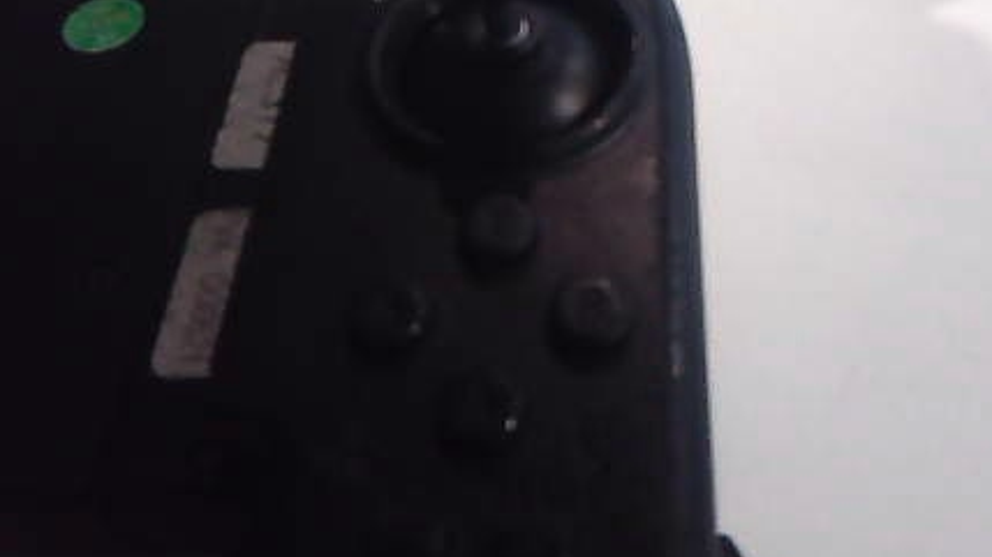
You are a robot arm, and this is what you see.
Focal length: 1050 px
Operator: Suppose you stand behind the camera facing the same way. Which shoulder, right or left, is the remote control at (x=274, y=253) farther from?
Robot: right
Operator: If a pan meant to centre the remote control at (x=274, y=253) went the right way but far too far, which edge of the view would the remote control at (x=274, y=253) drift toward, left or right?
Robot: right
